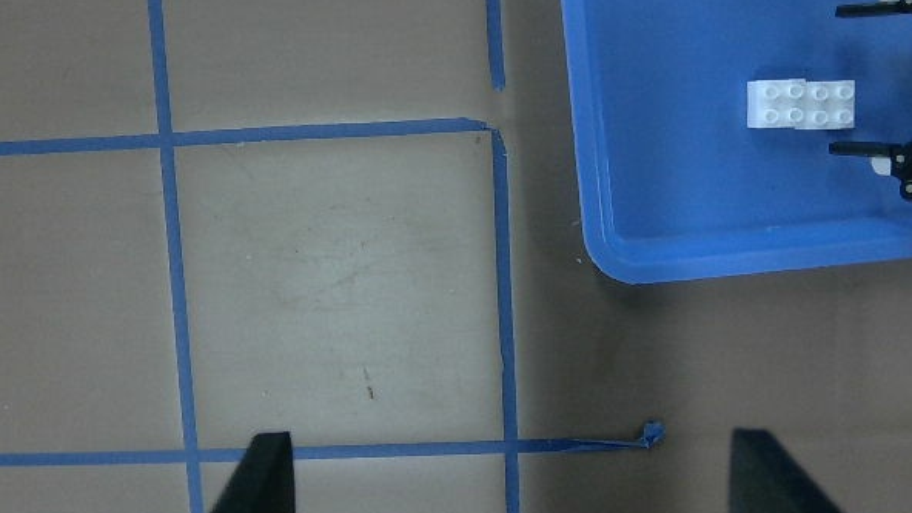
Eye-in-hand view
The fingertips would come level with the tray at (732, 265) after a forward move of 32.2 centimetres.
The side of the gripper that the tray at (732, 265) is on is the right.
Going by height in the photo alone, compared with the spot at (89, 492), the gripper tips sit higher.
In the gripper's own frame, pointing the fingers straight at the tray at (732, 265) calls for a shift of 17.2 centimetres right and 3.4 centimetres down.
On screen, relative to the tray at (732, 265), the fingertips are lower.
